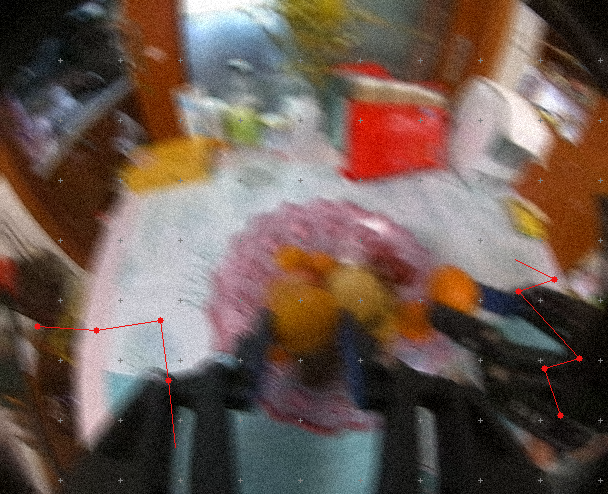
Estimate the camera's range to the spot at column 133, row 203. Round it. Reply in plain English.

Depth: 37 cm.

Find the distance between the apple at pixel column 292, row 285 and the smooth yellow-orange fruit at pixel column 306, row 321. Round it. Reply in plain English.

It's about 13 cm.

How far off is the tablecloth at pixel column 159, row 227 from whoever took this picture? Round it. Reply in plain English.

I'd estimate 35 cm.

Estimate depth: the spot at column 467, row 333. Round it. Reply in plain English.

About 10 cm.

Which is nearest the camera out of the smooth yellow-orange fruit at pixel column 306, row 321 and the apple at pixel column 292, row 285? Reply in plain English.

the smooth yellow-orange fruit

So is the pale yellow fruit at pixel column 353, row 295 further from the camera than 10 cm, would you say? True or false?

True.

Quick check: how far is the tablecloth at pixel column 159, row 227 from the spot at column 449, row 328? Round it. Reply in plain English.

It's about 42 cm.

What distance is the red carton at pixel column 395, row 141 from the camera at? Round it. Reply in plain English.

38 cm or so.

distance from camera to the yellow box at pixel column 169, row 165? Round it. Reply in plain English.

Roughly 36 cm.

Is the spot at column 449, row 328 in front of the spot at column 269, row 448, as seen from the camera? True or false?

True.

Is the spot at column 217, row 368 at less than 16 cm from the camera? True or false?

True.

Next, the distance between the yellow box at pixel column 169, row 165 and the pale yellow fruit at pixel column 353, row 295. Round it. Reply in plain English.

It's about 39 cm.

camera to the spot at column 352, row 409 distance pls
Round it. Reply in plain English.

It's roughly 19 cm from the lens.

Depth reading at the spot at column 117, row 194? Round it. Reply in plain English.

Looks like 113 cm.

